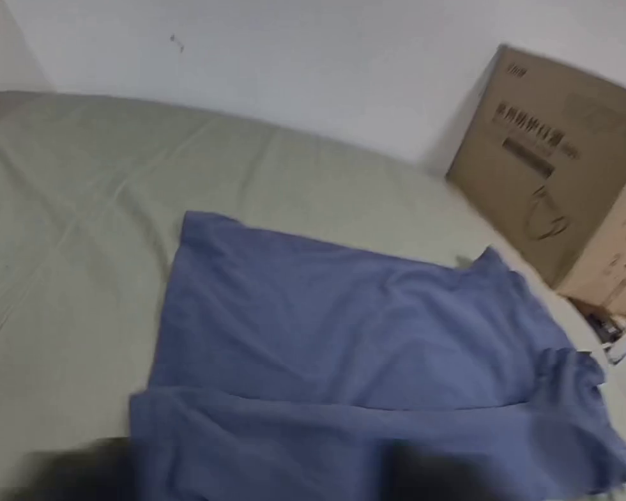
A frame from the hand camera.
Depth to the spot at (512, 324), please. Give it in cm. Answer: 49.4 centimetres.
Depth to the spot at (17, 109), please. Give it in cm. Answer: 62.1 centimetres.
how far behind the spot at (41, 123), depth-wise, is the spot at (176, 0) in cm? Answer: 18.1 centimetres.
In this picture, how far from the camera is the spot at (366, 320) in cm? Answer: 40.1 centimetres.
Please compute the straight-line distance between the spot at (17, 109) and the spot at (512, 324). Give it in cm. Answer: 108.7 centimetres.
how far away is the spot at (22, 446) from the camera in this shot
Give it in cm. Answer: 16.3 centimetres.
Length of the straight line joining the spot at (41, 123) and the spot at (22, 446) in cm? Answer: 68.3 centimetres.
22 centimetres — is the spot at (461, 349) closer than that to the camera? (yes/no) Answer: No.
